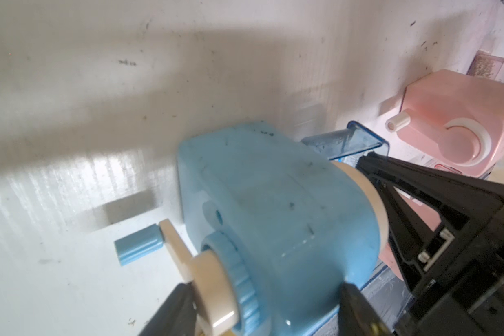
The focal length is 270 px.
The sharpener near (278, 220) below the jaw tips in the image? No.
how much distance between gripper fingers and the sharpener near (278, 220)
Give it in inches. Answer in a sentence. The distance separating the sharpener near (278, 220) from the fingertips is 1.1 inches.
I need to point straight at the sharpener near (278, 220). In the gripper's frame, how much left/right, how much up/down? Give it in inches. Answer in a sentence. To line the gripper up with the sharpener near (278, 220) in its own frame, it should move 0.2 inches to the right and 1.0 inches up.
